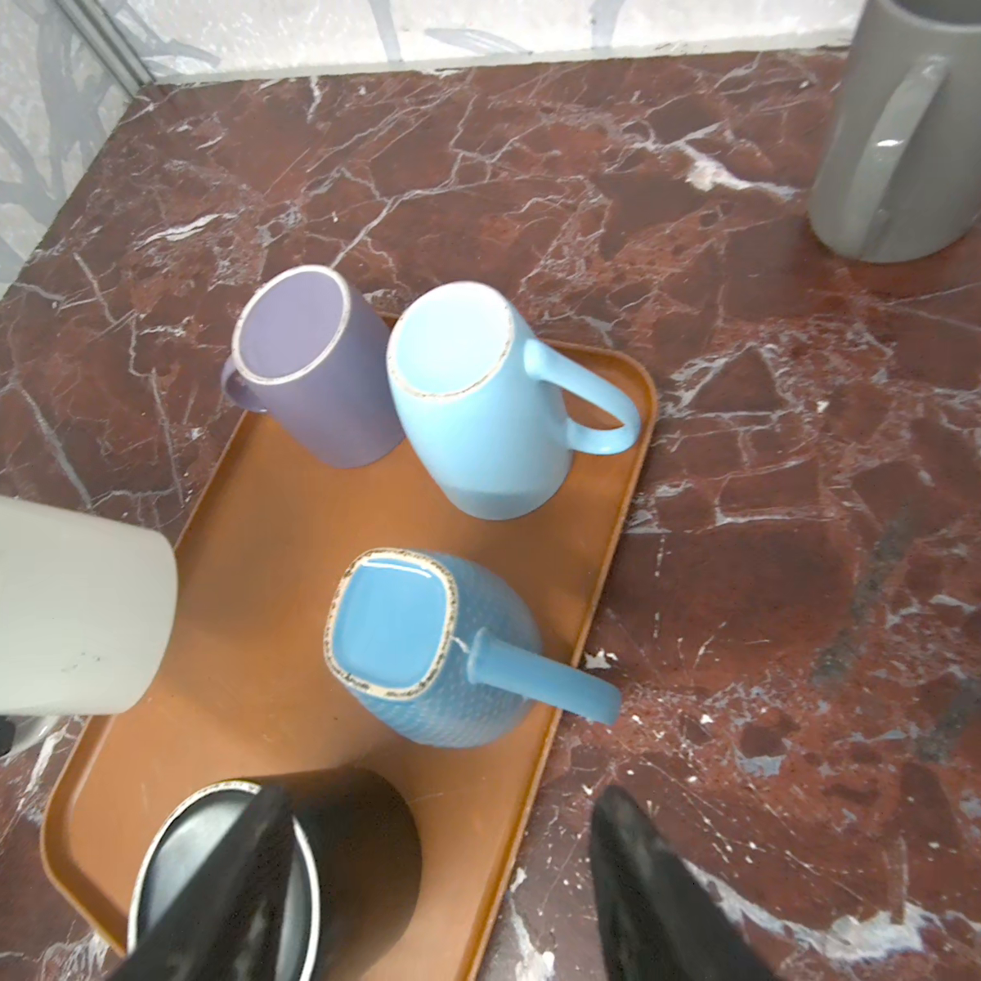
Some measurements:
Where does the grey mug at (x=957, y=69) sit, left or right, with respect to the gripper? right
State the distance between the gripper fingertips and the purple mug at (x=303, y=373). approximately 9.0 in
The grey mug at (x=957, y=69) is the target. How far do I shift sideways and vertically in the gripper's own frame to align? right by 7.9 in, up by 5.0 in
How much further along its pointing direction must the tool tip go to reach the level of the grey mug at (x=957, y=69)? approximately 7.4 in
